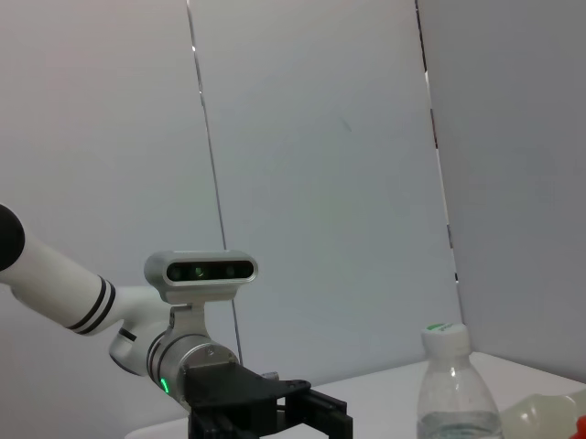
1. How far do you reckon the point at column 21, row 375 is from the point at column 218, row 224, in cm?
34.4 cm
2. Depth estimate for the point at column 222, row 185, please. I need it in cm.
86.5 cm
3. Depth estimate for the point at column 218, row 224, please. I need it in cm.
86.2 cm
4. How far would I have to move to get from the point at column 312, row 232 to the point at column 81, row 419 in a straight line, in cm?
43.7 cm
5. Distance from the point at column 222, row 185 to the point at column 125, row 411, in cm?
36.3 cm
